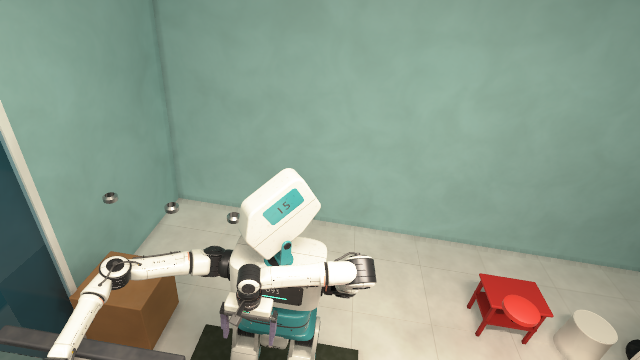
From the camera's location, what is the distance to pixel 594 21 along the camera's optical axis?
225.6 cm

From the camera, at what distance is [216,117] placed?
115.03 inches

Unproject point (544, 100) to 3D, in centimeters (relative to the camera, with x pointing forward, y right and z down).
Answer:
(255.7, 168.9, -59.8)

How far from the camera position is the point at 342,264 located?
90.7 cm

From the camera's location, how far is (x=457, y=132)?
276.2 centimetres

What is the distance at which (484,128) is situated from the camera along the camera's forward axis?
2.720 meters

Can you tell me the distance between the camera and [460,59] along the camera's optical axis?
2.468 metres

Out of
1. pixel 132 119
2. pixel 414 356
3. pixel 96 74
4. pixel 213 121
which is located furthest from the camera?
pixel 213 121

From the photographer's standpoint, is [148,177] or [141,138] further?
[148,177]

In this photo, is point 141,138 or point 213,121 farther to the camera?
point 213,121

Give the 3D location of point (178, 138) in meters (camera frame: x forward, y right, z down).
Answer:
(3.073, -1.279, -0.375)

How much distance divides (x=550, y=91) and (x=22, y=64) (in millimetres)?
3226

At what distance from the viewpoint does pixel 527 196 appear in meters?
3.004

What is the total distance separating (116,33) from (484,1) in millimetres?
2405

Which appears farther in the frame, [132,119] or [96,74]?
[132,119]

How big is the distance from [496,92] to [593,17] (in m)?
0.706

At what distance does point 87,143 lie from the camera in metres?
2.057

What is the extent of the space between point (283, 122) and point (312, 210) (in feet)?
6.277

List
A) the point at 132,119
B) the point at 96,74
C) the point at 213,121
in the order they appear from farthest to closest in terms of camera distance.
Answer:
1. the point at 213,121
2. the point at 132,119
3. the point at 96,74

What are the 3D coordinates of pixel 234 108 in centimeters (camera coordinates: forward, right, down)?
(286.0, -72.0, -60.2)

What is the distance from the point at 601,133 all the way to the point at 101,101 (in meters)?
3.592

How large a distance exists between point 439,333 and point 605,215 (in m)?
1.928

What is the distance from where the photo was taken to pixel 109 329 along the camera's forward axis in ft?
6.692
